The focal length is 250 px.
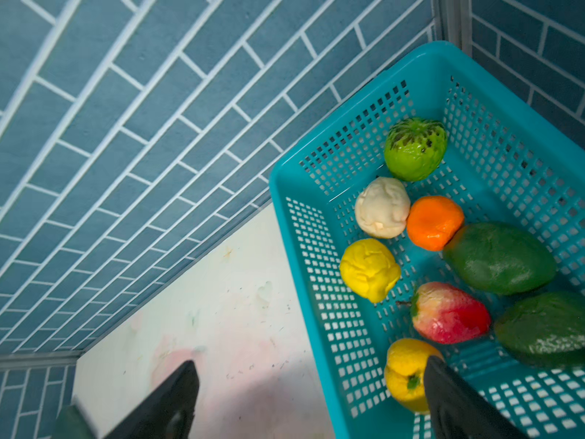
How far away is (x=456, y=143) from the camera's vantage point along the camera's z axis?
31.2 centimetres

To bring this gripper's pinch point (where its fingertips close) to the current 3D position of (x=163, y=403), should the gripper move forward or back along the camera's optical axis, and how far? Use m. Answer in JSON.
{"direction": "back", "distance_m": 0.019}

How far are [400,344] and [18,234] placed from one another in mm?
588

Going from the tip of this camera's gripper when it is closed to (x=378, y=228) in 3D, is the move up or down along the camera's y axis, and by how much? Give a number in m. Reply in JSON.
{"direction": "up", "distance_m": 0.043}

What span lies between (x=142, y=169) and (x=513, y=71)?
53.8 centimetres

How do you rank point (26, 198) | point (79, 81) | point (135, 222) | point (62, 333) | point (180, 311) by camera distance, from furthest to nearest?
point (62, 333) > point (180, 311) > point (135, 222) > point (26, 198) > point (79, 81)

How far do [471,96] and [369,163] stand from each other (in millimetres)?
147

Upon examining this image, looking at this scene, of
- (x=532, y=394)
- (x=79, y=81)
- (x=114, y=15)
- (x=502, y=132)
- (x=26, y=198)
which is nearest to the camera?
(x=532, y=394)

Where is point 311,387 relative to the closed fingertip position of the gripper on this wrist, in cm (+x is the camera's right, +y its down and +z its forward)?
(2.3, 16.6, 24.3)

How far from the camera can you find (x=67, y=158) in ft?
1.173

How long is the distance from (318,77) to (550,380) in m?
0.412

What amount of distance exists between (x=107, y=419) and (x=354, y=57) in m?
0.866

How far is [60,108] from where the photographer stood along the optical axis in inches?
12.32

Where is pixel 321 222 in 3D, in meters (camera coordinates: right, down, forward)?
(0.047, 0.006, 0.382)

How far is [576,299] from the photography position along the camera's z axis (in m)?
0.185

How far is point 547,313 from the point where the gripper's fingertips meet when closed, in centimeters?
22.6

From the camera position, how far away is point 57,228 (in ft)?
1.434

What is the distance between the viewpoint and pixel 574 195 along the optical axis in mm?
180

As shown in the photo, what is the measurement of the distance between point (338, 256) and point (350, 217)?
2.56 inches

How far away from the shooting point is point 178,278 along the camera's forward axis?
59.8 centimetres

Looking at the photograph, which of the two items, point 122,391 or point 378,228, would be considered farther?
point 122,391

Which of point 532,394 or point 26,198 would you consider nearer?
point 532,394

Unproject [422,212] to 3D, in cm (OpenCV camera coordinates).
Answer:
(15.2, -0.7, 27.9)

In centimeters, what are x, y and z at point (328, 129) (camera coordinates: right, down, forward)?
(5.1, -11.3, 33.6)

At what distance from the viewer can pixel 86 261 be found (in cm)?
51.5

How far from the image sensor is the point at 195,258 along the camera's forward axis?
0.620 m

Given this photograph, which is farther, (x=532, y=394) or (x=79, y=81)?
(x=79, y=81)
